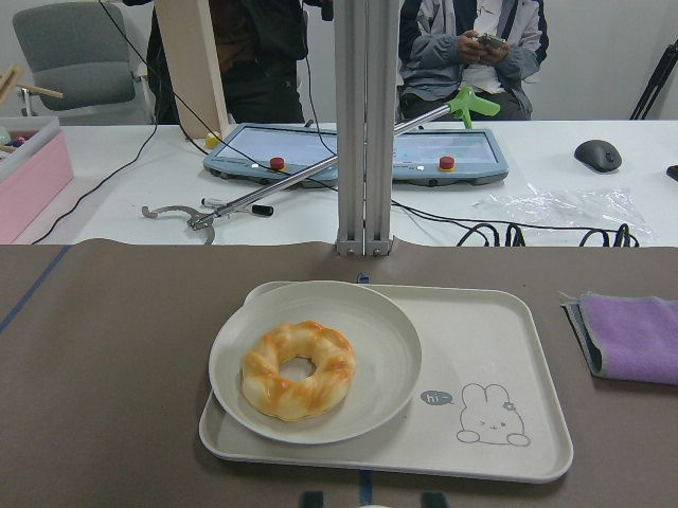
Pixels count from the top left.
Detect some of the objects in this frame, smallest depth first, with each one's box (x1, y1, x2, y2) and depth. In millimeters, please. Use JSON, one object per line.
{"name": "beige tray", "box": [199, 285, 573, 483], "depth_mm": 441}
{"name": "bread ring", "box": [242, 321, 356, 421], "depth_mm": 448}
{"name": "purple cloth", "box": [578, 294, 678, 385], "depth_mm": 483}
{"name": "white plate", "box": [209, 282, 422, 444], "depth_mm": 493}
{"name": "metal clamp", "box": [142, 205, 215, 246], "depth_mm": 873}
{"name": "clear plastic bag", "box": [474, 189, 654, 246], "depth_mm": 878}
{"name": "pink box", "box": [0, 122, 73, 243], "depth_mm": 951}
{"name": "black computer mouse", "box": [574, 140, 622, 173], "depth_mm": 1025}
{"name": "gray office chair", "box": [13, 2, 153, 125], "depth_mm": 2213}
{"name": "black tripod", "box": [630, 40, 678, 120], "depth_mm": 2277}

